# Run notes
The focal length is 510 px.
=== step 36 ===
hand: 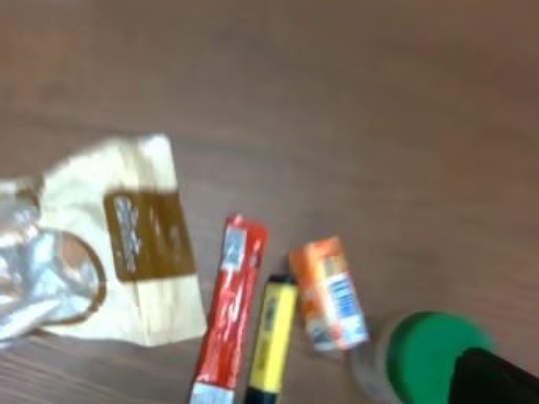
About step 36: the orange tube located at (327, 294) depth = 13.7 inches
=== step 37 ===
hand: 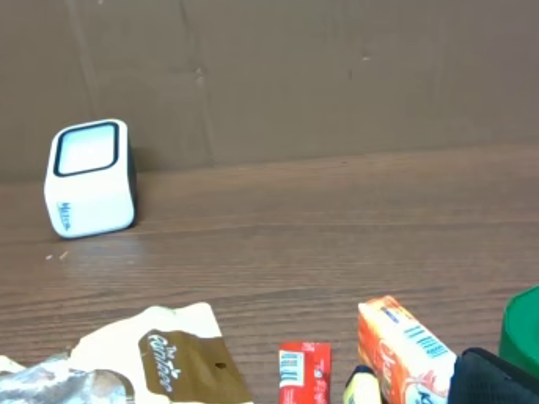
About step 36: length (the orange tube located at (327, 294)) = 3.0 inches
